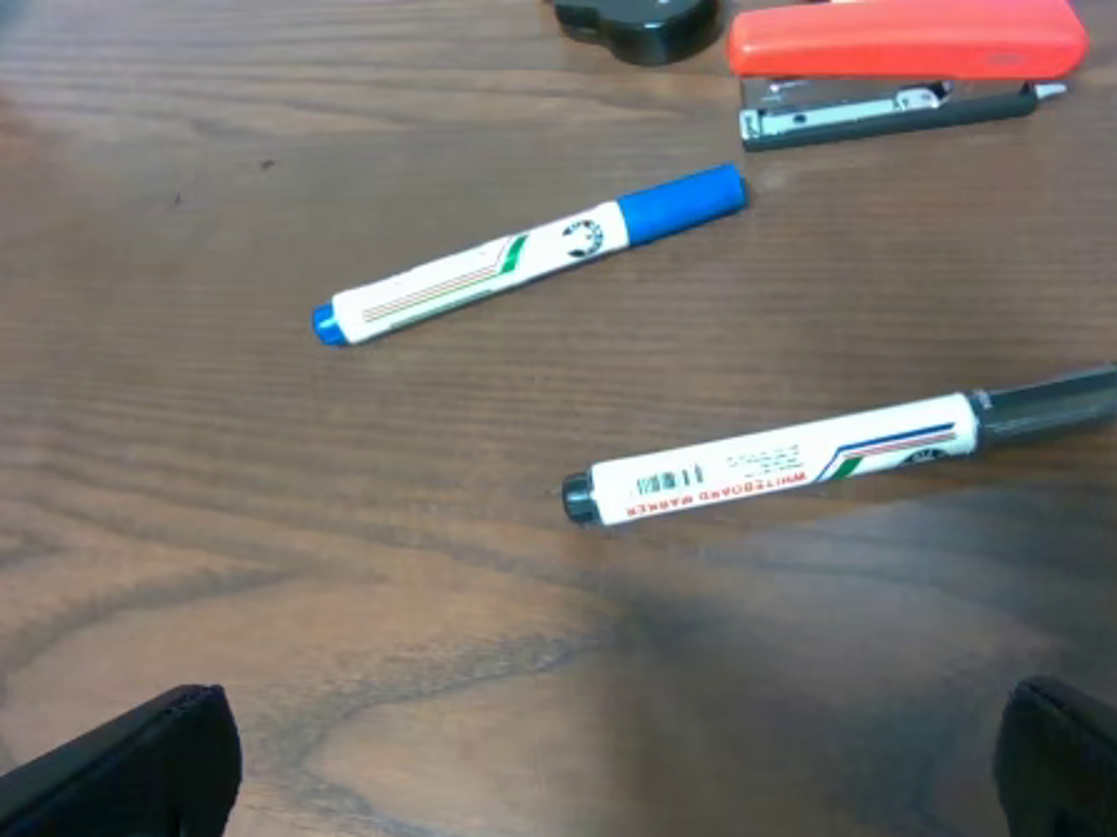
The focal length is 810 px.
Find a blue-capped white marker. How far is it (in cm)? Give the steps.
Location: (660, 211)
Opposite edges: (317, 328), (743, 184)
Size in the image = √((743 - 317)² + (328 - 184)²) = 450 px
Real size ≈ 13.8 cm
Distance = focal length × real size / size in the image = 810 × 13.8 / 450 = 24.8 cm
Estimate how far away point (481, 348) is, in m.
0.25
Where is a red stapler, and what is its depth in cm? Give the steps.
Location: (873, 66)
Opposite edges: (744, 82), (1086, 37)
Size in the image = √((1086 - 744)² + (82 - 37)²) = 345 px
Real size ≈ 9.8 cm
Distance = focal length × real size / size in the image = 810 × 9.8 / 345 = 23.0 cm
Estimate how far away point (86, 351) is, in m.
0.28
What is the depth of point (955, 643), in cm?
18.1
